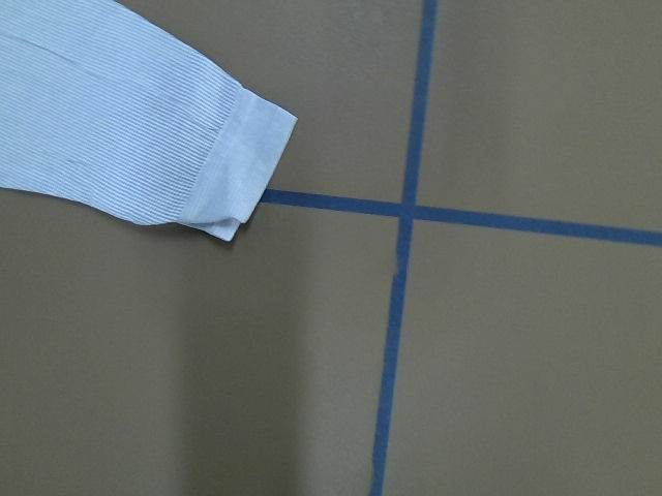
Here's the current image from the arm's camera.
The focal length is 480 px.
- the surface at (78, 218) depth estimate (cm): 34.8
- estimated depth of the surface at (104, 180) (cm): 34.5
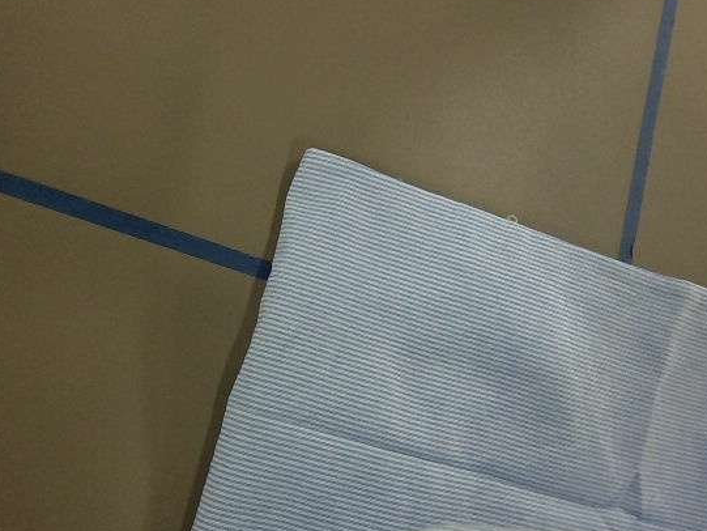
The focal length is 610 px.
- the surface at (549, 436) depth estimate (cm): 32.9
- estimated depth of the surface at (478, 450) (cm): 31.7
